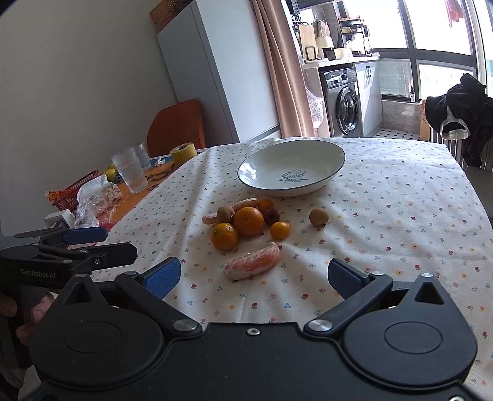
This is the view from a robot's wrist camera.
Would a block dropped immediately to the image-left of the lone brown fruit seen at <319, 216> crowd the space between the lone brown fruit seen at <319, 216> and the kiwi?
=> yes
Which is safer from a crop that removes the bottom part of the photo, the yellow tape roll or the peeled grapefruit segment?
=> the yellow tape roll
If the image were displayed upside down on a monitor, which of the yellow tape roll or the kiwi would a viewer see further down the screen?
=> the yellow tape roll
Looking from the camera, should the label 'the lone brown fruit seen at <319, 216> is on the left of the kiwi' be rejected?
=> yes
